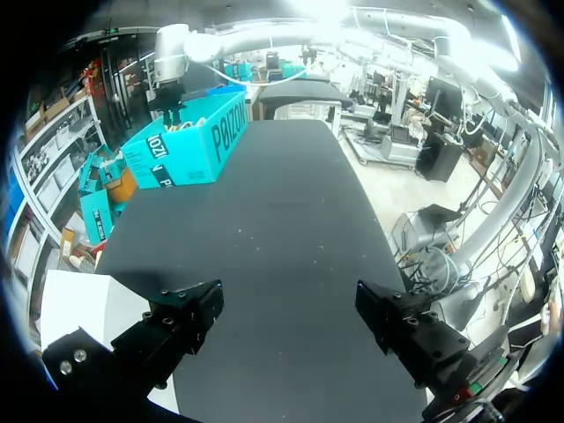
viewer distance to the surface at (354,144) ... 1.84 m
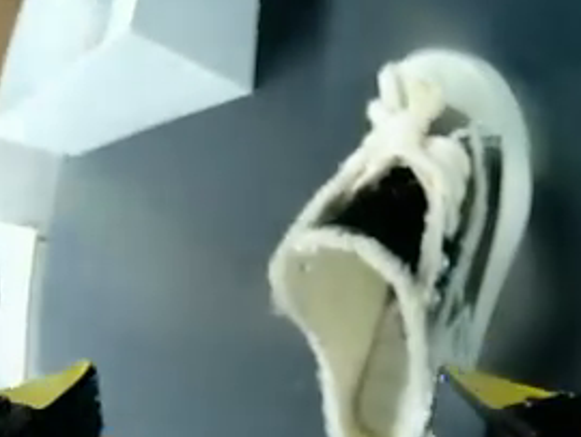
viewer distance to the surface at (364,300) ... 0.25 m
